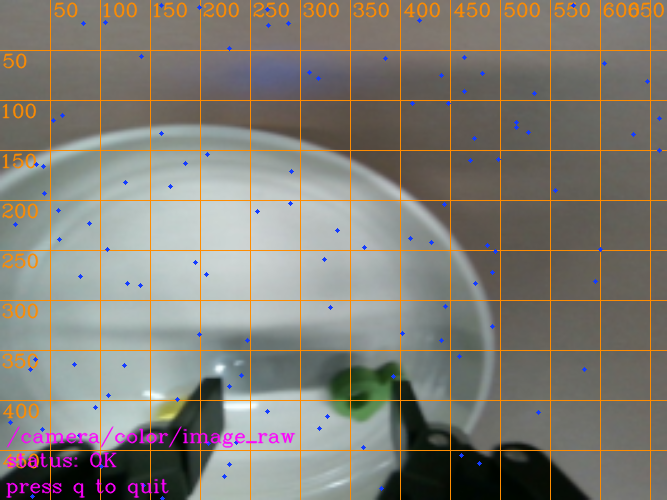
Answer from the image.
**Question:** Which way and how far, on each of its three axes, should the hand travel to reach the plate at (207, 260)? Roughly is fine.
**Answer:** Left by 4 centimeters / up by 6 centimeters / back by 1 centimeter

